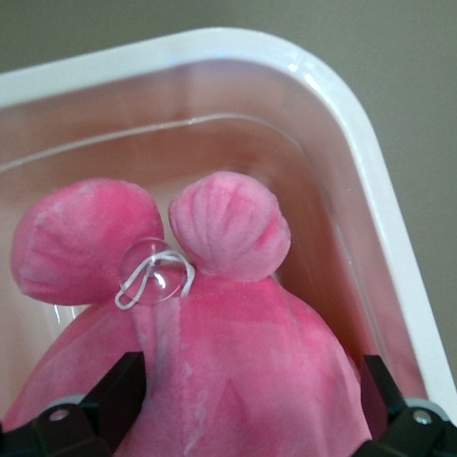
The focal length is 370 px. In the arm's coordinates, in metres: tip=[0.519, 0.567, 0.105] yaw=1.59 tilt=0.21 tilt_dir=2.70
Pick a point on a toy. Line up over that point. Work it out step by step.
Toy: at (251, 391)
Spot straight below the gripper: (257, 364)
Gap right in the image ≈ -0.002 m
Gap up in the image ≈ -0.005 m
Image right, in the arm's axes = (cos(yaw), sin(yaw)) = (cos(1.59), sin(1.59)) = (-0.019, 1.000)
Image up, in the arm's axes = (-sin(yaw), cos(yaw)) = (-1.000, -0.019)
Move = gap right × image right + gap up × image up = -0.002 × (-0.019, 1.000) + (-0.005) × (-1.000, -0.019) = (0.005, -0.002) m
New position = tip + move = (0.519, 0.567) + (0.005, -0.002) = (0.524, 0.565) m
Distance to move = √(0.005² + (-0.002)²) = 0.005 m
Lined up before moving (within 0.02 m)? 0.005 < 0.02, so yes
